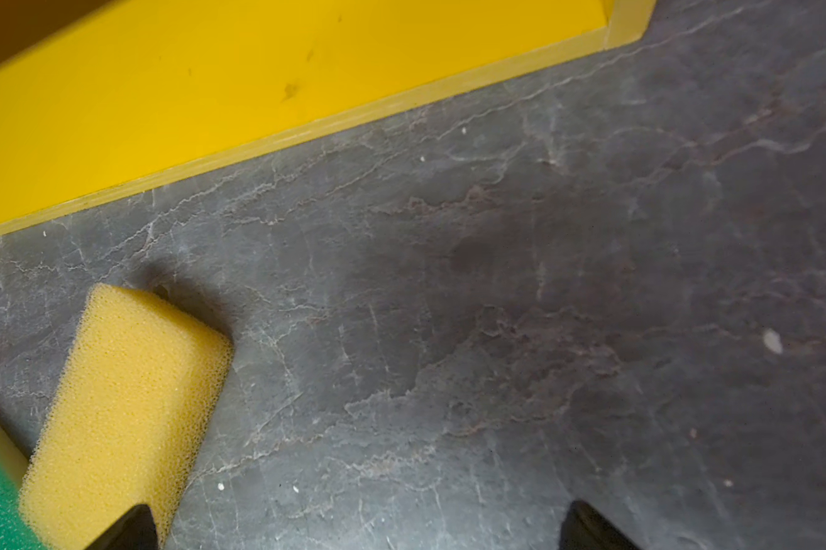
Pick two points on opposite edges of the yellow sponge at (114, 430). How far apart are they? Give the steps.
Actual size ≈ 7.4 cm
Edges: (51, 408), (194, 459)
Size in pixels = sqrt((194 - 51)^2 + (459 - 408)^2) = 152 px
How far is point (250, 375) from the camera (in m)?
0.190
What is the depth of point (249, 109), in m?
0.192
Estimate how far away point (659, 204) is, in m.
0.136
